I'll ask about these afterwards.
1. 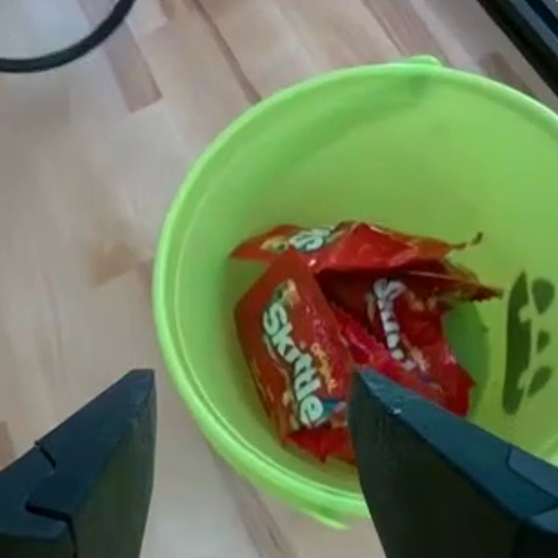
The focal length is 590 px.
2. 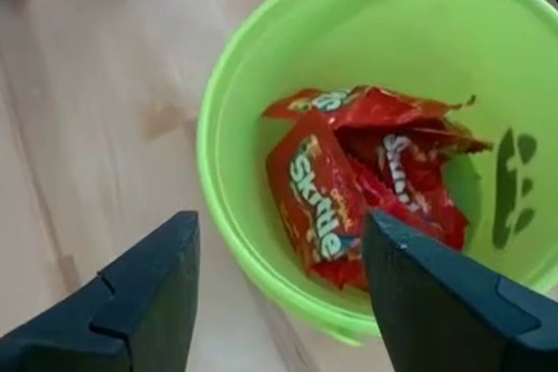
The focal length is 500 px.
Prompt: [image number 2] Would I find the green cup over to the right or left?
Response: right

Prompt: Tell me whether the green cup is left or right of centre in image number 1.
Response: right

